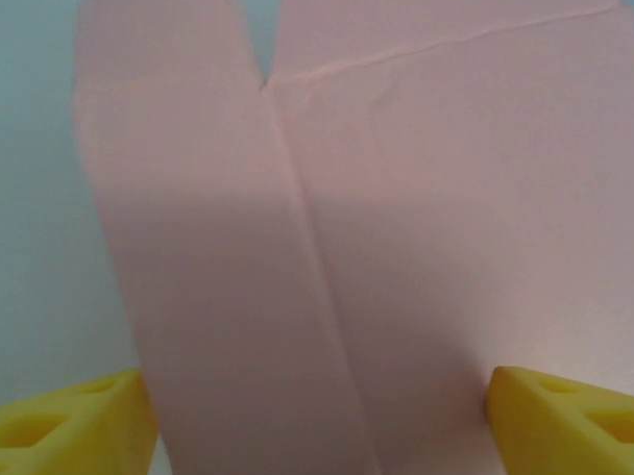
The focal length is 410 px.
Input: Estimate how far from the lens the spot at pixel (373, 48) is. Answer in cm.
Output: Close to 12.0 cm.
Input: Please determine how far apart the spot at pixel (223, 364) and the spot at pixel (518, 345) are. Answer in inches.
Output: About 3.0 in.
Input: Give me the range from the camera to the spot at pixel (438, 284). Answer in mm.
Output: About 108 mm from the camera.
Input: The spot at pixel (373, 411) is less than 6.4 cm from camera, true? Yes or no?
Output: no
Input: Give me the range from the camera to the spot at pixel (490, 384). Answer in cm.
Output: Estimated at 9.4 cm.
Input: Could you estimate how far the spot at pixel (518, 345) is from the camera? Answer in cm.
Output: About 10.7 cm.
